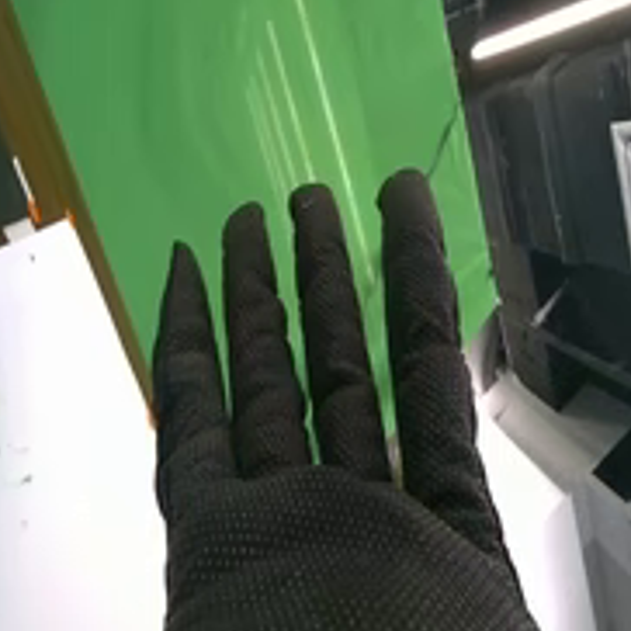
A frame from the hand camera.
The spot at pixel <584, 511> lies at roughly 2.89 meters from the camera.
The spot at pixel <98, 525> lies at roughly 0.31 meters from the camera.
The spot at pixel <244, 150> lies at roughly 1.31 meters from the camera.
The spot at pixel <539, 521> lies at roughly 2.89 meters from the camera.
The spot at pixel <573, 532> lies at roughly 2.89 meters from the camera.
